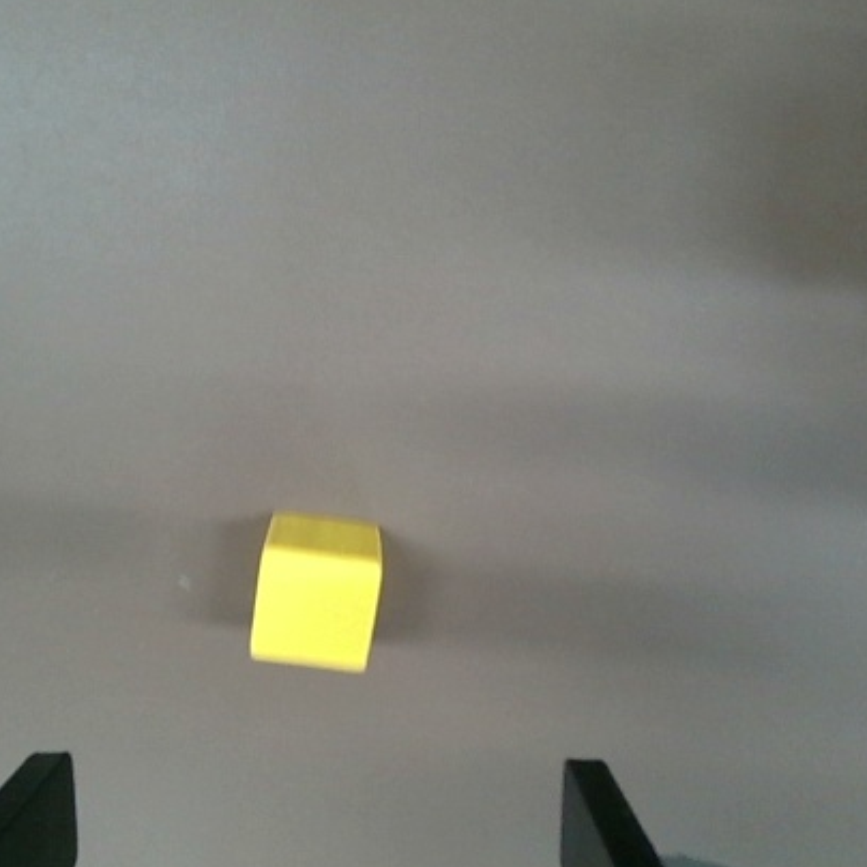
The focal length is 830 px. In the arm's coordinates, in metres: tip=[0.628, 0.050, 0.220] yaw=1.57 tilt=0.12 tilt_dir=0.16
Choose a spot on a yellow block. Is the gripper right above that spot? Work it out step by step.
Yellow block: pixel (320, 561)
Spot straight below the gripper: (342, 492)
Gap right in the image ≈ -0.008 m
Gap up in the image ≈ -0.015 m
Image right, in the arm's axes = (cos(yaw), sin(yaw)) = (cos(1.57), sin(1.57)) = (0.001, 1.000)
Image up, in the arm's axes = (-sin(yaw), cos(yaw)) = (-1.000, 0.001)
Move = gap right · image right + gap up · image up = -0.008 · (0.001, 1.000) + (-0.015) · (-1.000, 0.001) = (0.015, -0.008) m
Goal = tip + move = (0.628, 0.050) + (0.015, -0.008) = (0.643, 0.042) m
Length of the move = √(0.015² + (-0.008)²) = 0.017 m
Lined up (within 0.02 m)? 0.017 < 0.02, so yes
